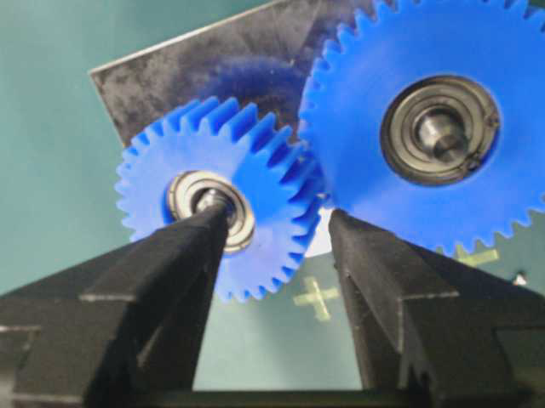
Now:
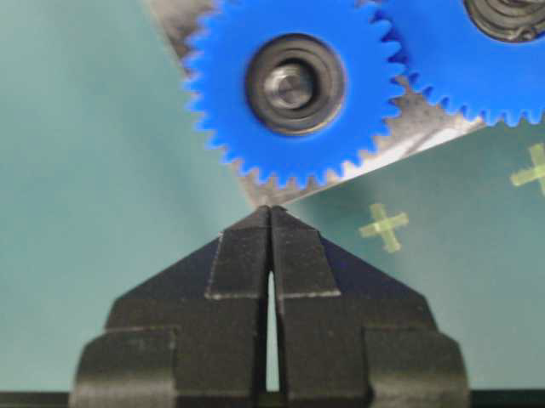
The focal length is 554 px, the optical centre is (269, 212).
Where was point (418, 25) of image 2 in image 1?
[342, 161]
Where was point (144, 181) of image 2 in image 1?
[83, 237]
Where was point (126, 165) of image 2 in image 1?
[66, 220]
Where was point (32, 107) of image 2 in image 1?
out of view
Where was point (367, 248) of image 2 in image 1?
[299, 315]
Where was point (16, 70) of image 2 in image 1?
out of view
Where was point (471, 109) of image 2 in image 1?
hidden
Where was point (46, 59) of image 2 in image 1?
out of view
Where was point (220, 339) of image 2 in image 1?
on the gripper
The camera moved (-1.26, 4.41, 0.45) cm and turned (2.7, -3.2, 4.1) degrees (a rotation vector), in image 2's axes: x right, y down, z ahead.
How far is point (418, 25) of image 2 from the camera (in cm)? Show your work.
In image 1: (342, 161)
Lens distortion: small
Without the rotation = (342, 161) rotated by (-2.7, 3.2, -4.1) degrees = (370, 181)
Parallax in y = 181 − 25 = 156 px
Pixels from centre = 181 − 212 = -31 px
Depth = (focal length × move down − pixels from centre × move ahead) / parallax = (554 × 4.41 − (-31) × 0.45) / 156 = (2443.14 − (-13.95)) / 156 = 2457.09 / 156 = 15.8 cm
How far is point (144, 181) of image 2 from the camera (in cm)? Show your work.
In image 1: (83, 237)
Lens distortion: small
Without the rotation = (83, 237) rotated by (-2.7, 3.2, -4.1) degrees = (119, 275)
Parallax in y = 275 − 181 = 94 px
Pixels from centre = 275 − 212 = 63 px
Depth = (focal length × move down − pixels from centre × move ahead) / parallax = (554 × 4.41 − 63 × 0.45) / 94 = (2443.14 − 28.35) / 94 = 2414.79 / 94 = 25.7 cm
